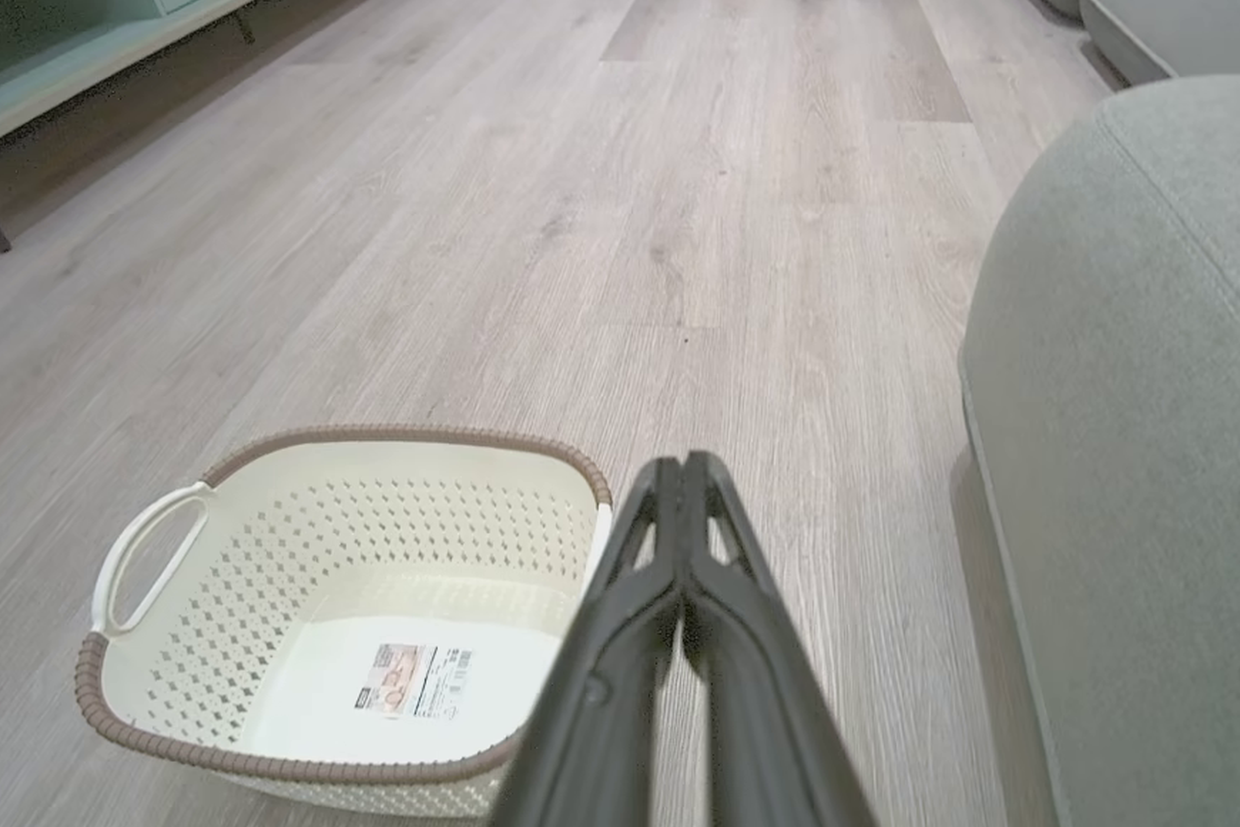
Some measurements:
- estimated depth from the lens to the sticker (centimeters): 53
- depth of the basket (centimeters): 55
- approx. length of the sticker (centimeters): 8
